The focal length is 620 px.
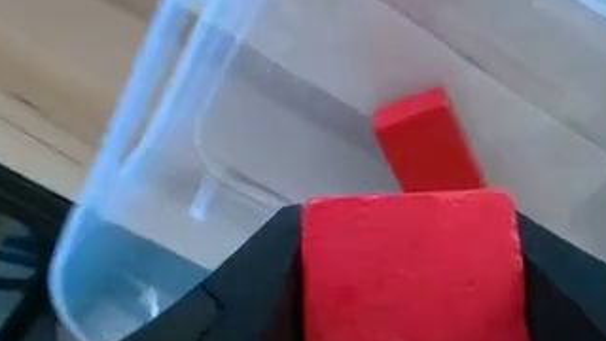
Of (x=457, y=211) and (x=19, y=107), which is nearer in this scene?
(x=457, y=211)

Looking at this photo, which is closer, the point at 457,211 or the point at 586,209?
the point at 457,211

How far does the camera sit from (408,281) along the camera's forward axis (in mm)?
84

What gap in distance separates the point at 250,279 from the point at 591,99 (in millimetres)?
158

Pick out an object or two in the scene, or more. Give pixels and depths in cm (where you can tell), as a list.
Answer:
- clear bin [177,86]
- red block [413,300]: 8.4 cm

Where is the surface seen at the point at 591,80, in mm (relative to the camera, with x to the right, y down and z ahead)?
(93, -29, 191)

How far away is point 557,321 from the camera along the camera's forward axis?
0.072 m

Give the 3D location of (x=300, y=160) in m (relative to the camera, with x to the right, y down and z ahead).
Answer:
(-0.001, -0.004, 0.220)

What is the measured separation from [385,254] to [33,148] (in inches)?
7.29

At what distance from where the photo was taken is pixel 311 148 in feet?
0.714

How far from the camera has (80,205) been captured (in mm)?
238

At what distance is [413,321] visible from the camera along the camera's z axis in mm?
84

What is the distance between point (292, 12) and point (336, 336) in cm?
13.2

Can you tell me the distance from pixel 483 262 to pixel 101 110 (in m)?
0.171

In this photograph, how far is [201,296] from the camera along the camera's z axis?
0.074 meters

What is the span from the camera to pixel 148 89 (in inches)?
8.39

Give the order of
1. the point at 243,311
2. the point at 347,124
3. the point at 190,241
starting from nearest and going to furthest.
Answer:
1. the point at 243,311
2. the point at 347,124
3. the point at 190,241

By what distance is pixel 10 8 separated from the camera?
20.5cm
